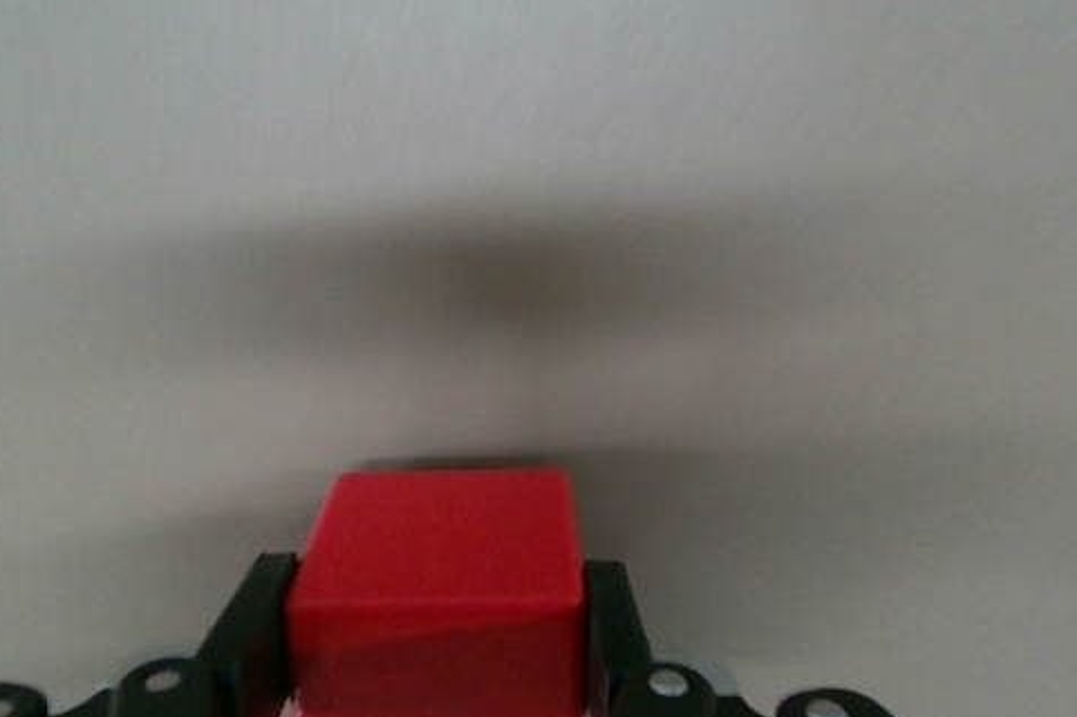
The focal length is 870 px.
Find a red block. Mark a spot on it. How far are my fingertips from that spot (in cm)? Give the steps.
Where the fingertips would meet: at (438, 604), depth ≈ 16.4 cm
Red block: at (439, 594), depth ≈ 13.5 cm
Forward = object depth - fingertip depth = 13.5 - 16.4 = -2.9 cm
Right of the fingertips ≈ 0.2 cm
Down from the fingertips ≈ -1.3 cm
Straight-line distance = √(forward² + right² + down²) = √((-2.9)² + 0.2² + (-1.3)²) = 3.2 cm
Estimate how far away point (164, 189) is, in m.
0.177
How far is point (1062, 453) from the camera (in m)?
0.188
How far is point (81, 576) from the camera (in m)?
0.196
